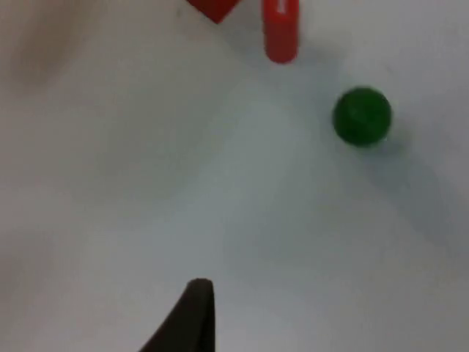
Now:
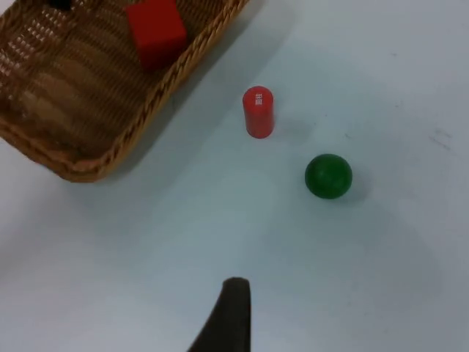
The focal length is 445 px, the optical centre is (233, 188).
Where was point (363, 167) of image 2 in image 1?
[406, 108]
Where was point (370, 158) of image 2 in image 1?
[417, 97]
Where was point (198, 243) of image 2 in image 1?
[194, 187]
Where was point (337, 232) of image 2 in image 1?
[365, 187]
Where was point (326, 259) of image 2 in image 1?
[348, 219]
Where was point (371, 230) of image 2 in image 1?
[409, 188]
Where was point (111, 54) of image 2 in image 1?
out of view
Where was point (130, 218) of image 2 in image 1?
[114, 150]
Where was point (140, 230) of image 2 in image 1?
[125, 166]
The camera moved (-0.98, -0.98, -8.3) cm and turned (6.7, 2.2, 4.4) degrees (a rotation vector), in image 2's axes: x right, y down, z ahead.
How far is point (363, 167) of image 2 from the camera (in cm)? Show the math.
Match in image 1: (406, 108)
Lens distortion: small
With the camera's turn undone = (406, 108) rotated by (-6.7, -2.2, -4.4) degrees = (380, 150)
Shift in x = 380 - 363 = 17 px
Pixels from centre = 380 - 233 = 147 px
Depth = (focal length * move right - pixels from centre * move ahead) / shift = (445 * (-0.98) - 147 * (-8.3)) / 17 = (-436.1 - (-1220.1)) / 17 = 784 / 17 = 46.1 cm
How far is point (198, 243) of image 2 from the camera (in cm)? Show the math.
Match in image 1: (194, 187)
Lens distortion: small
With the camera's turn undone = (194, 187) rotated by (-6.7, -2.2, -4.4) degrees = (178, 243)
Shift in x = 178 - 198 = -20 px
Pixels from centre = 178 - 233 = -55 px
Depth = (focal length * move right - pixels from centre * move ahead) / shift = (445 * (-0.98) - (-55) * (-8.3)) / (-20) = (-436.1 - 456.5) / (-20) = -892.6 / (-20) = 44.6 cm
